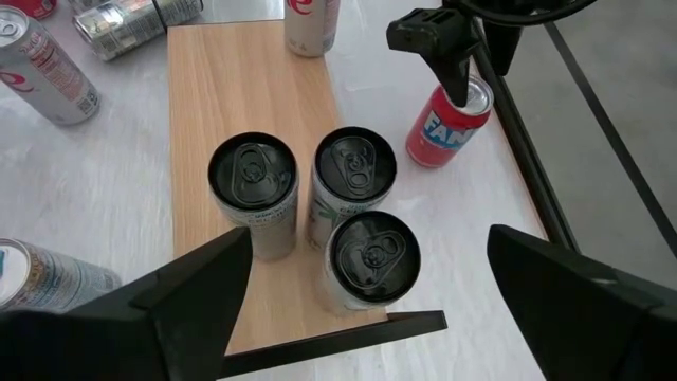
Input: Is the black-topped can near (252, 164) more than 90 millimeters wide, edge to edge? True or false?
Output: False
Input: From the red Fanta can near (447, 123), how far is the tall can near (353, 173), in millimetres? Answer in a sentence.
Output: That's roughly 186 millimeters.
